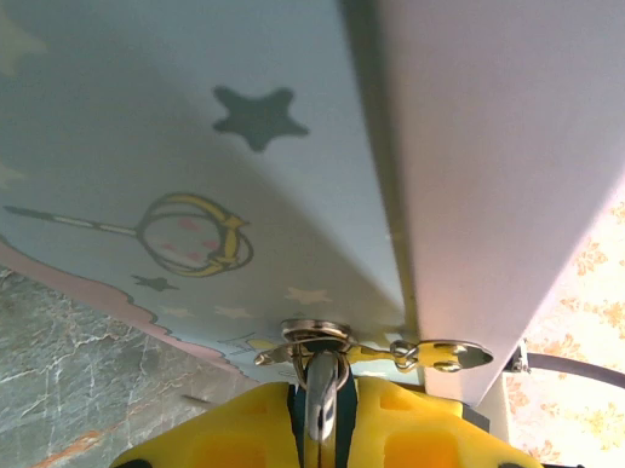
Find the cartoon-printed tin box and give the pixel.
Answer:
(118, 111)

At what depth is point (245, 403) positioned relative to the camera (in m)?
0.082

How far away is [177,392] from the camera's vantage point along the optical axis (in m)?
0.177

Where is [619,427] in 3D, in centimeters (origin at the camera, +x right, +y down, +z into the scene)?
(38.8, 24.5, 59.3)

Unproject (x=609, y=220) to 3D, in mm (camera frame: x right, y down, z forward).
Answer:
(417, -19, 660)

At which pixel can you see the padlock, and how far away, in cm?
(320, 399), 6.9 cm

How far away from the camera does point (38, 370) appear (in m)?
0.117

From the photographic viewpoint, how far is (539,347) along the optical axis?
2.104ft

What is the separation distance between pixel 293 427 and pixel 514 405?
648 mm

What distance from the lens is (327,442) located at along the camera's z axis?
0.068 meters

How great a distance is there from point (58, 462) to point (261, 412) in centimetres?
8.7

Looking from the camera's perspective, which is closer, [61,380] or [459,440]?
[459,440]

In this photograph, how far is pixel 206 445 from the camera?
0.231 feet

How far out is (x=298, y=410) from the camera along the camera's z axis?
3.15 inches

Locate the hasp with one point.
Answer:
(316, 331)

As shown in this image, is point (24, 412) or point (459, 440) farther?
point (24, 412)

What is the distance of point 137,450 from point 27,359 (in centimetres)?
6.4

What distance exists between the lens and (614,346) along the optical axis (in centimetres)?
61.8

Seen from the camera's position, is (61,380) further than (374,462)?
Yes
